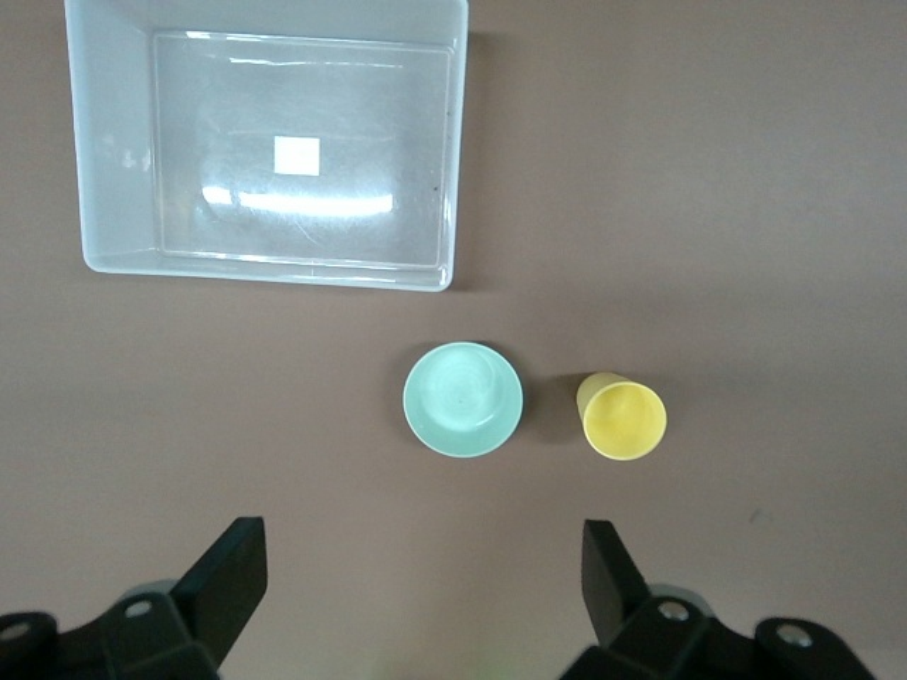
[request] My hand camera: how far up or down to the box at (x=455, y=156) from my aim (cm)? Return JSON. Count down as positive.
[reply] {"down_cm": -19.2}
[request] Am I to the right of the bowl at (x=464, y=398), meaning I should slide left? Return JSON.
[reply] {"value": false}
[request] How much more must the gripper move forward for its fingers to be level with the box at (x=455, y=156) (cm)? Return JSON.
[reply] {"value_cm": 30.5}
